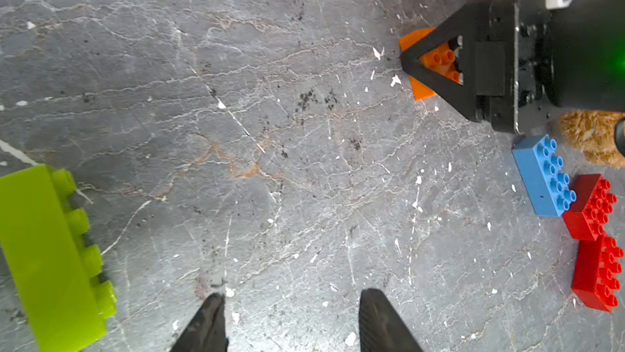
[INFO] lateral correction for the lime brick @ [46, 261]: left
[INFO] forward reach from the fingertips to the lime brick @ [46, 261]: 25 millimeters
[INFO] remaining end effector advance to the blue brick @ [541, 177]: 186 millimeters
[INFO] sideways move to the blue brick @ [541, 177]: right: 221 millimeters
